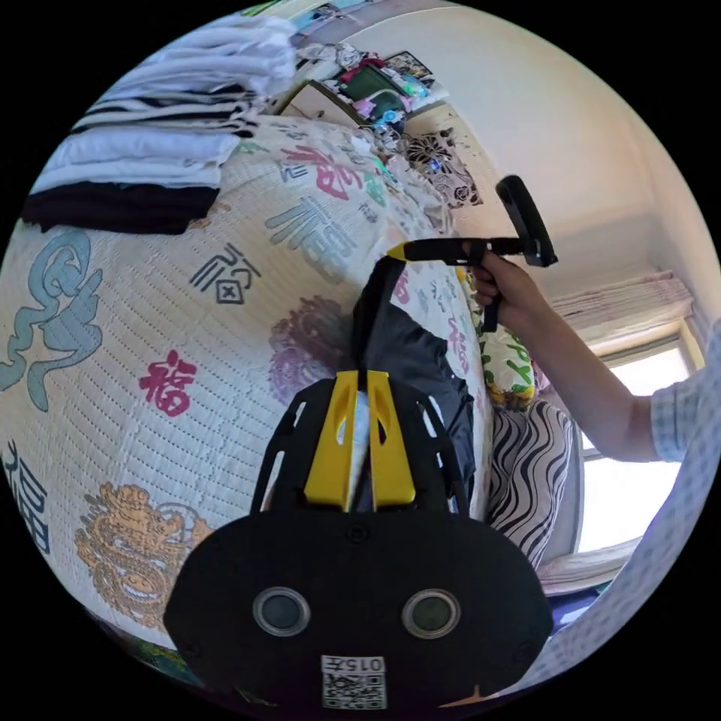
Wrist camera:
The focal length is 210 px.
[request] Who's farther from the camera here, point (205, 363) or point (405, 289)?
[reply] Point (405, 289).
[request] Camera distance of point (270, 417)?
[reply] 197 mm.
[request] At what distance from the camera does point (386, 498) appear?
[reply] 60 mm.
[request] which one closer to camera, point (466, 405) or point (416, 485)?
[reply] Point (416, 485).
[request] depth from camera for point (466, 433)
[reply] 574 mm.
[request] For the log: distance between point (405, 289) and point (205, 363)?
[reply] 443 mm.
